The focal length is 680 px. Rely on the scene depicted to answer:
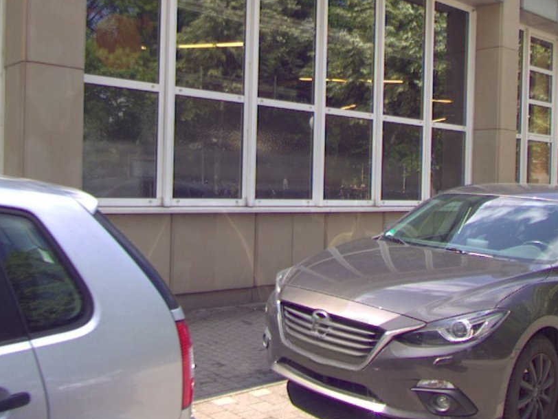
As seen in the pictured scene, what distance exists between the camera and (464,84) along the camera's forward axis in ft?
37.3

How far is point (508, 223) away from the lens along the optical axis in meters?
6.05

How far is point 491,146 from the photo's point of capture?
430 inches

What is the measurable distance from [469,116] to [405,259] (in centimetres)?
726

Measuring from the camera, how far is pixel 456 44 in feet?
37.6

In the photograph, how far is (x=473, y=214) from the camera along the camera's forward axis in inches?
244

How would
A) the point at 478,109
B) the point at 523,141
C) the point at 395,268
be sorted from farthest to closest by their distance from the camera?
1. the point at 523,141
2. the point at 478,109
3. the point at 395,268

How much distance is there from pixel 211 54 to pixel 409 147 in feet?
55.6

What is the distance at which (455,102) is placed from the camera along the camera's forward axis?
11.4 metres

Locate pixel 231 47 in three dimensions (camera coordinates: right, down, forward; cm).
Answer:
(-178, -581, 2526)

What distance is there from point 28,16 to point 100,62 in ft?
18.4

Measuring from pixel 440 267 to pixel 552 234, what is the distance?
116 inches

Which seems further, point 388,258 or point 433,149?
point 433,149

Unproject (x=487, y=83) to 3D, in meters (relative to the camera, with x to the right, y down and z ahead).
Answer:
(3.27, -1.91, 10.95)

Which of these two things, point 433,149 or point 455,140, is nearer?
point 433,149

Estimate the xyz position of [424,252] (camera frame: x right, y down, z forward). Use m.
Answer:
(0.94, 0.27, 4.57)

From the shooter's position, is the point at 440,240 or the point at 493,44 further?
the point at 493,44

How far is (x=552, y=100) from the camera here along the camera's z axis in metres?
12.9

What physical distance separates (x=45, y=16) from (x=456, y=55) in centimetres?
768

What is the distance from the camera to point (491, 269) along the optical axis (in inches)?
166

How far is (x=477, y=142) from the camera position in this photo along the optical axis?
11108mm

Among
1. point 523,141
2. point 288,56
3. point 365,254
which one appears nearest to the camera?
point 365,254

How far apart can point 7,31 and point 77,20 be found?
61cm
